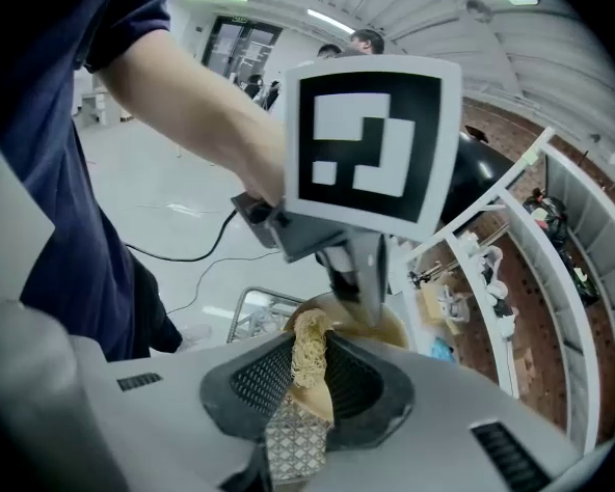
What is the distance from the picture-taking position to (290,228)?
0.098m

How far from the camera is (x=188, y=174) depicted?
1.286m

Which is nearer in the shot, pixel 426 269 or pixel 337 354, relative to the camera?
pixel 337 354

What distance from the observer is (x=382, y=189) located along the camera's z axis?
2.25 inches

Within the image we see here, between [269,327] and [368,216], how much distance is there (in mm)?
426

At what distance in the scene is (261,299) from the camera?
43.5cm

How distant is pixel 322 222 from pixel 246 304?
1.344 feet

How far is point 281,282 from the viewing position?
44.03 inches

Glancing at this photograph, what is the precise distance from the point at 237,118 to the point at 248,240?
3.833ft

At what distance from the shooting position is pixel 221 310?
823mm

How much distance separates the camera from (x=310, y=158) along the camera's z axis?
65mm

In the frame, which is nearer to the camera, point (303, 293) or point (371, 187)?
point (371, 187)

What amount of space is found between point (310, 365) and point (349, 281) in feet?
0.214

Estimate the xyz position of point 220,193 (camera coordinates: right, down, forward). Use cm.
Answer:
(-81.0, -49.5, 133.5)

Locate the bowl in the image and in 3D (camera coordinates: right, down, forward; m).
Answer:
(399, 329), at (0.091, 0.082, 0.130)

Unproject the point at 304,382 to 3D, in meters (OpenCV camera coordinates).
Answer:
(-0.002, 0.075, 0.069)

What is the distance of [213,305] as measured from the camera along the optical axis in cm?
81.8
